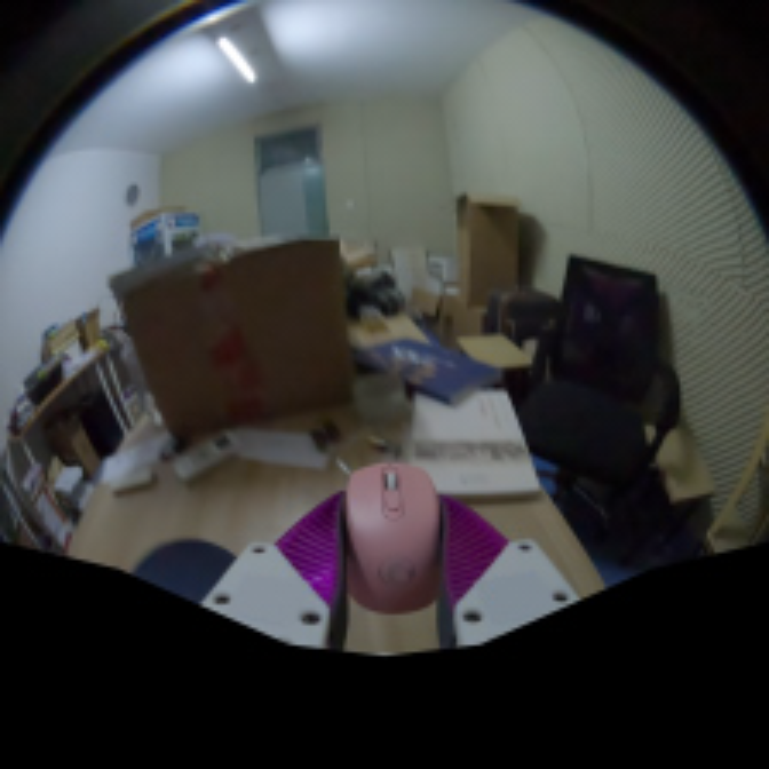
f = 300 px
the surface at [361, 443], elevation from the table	0 mm
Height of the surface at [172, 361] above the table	161 mm
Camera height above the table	305 mm
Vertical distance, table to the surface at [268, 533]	0 mm
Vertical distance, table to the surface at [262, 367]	109 mm
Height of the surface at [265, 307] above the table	212 mm
